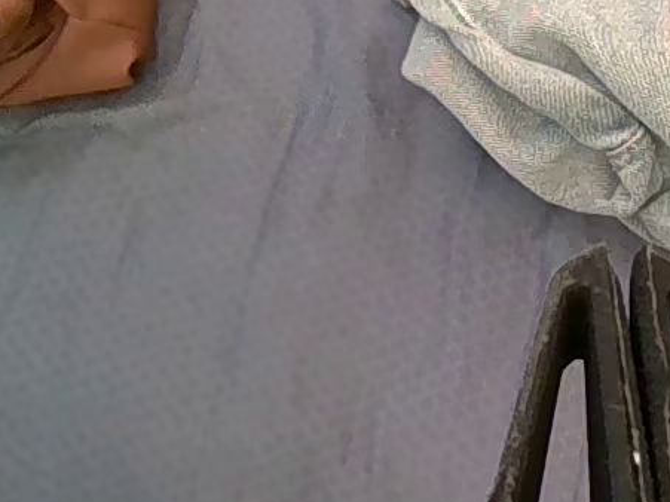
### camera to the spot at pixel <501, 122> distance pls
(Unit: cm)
approximately 35.9 centimetres

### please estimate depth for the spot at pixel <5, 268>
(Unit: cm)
approximately 41.7 centimetres

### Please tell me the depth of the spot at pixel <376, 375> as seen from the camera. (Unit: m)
approximately 0.360 metres

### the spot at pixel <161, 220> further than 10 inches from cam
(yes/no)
yes

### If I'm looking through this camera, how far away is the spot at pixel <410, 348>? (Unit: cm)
approximately 36.1 centimetres

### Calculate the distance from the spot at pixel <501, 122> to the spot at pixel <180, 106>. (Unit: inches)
approximately 5.8 inches

